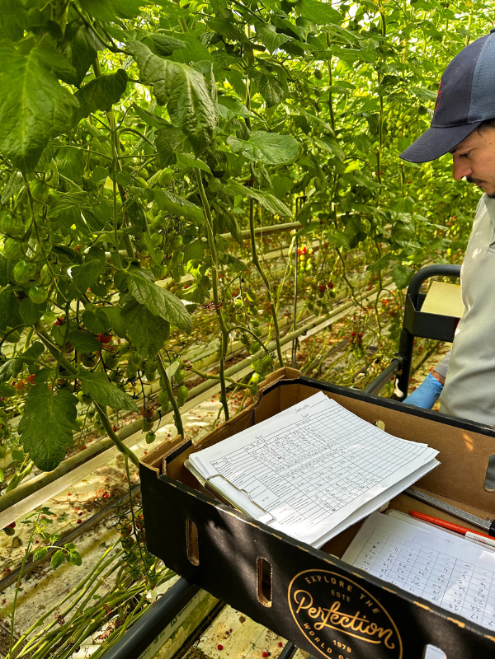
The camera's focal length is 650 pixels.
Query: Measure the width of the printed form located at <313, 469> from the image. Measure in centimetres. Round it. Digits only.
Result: 21
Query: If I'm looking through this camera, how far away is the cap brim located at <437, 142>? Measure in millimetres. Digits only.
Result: 1147
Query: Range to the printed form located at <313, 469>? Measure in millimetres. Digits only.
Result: 912
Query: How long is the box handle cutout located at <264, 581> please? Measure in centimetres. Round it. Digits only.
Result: 6
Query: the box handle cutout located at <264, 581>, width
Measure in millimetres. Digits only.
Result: 17
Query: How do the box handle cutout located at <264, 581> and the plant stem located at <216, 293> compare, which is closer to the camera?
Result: box handle cutout
